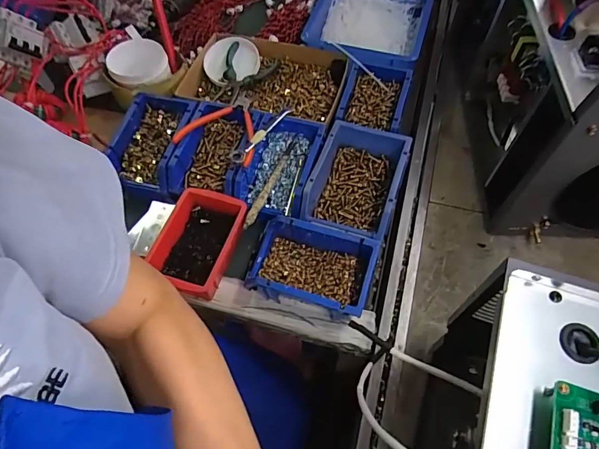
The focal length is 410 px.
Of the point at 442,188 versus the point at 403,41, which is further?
the point at 403,41

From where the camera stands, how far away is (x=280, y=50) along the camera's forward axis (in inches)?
29.59

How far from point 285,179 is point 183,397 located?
0.41 meters

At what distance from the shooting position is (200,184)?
63.2 centimetres

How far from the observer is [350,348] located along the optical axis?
0.53 metres

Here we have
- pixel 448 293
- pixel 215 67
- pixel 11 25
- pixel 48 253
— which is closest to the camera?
pixel 48 253

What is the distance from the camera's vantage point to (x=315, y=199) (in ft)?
2.02

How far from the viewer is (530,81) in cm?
55.9

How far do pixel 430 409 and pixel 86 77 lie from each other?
73.9cm

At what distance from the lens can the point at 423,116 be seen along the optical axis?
75.4 cm

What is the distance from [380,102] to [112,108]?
0.48 metres

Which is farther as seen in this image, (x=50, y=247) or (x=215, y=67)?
(x=215, y=67)

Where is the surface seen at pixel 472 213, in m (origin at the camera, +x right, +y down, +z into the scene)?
(0.277, -0.017, 0.648)

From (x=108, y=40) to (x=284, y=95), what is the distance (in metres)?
0.33

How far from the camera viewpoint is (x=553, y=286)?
0.33m

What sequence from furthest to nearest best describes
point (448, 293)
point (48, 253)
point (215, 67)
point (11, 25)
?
point (215, 67) → point (11, 25) → point (448, 293) → point (48, 253)

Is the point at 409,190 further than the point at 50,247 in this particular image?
Yes

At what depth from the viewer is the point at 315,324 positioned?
1.794ft

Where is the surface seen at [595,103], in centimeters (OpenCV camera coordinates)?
(28.5, -11.7, 38.7)

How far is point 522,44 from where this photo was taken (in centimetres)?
55.7

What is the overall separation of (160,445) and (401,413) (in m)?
0.37

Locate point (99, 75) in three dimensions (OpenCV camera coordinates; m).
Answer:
(-0.343, -0.256, 0.718)

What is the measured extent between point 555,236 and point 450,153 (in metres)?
0.21
